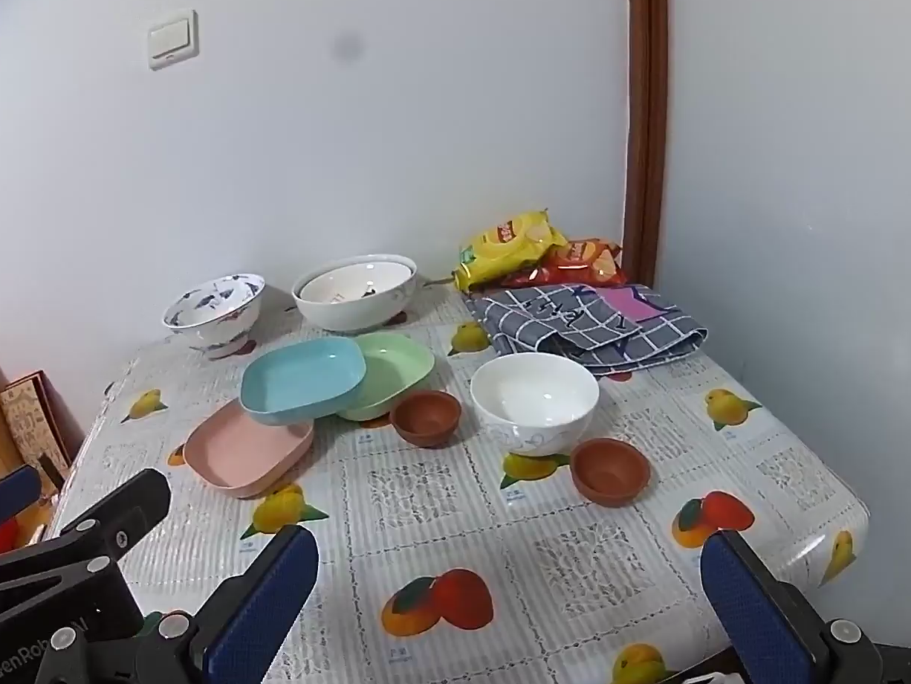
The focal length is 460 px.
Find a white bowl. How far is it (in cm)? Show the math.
Pixel: (536, 401)
Opposite edges: (473, 404), (597, 404)
Span in pixels = 597 - 473 = 124 px
Physical span ≈ 11.7 cm
Depth = focal length · physical span / span in pixels = 460 · 11.7 / 124 = 43.4 cm
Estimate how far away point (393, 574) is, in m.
0.34
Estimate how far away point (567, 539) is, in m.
0.36
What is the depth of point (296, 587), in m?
0.09
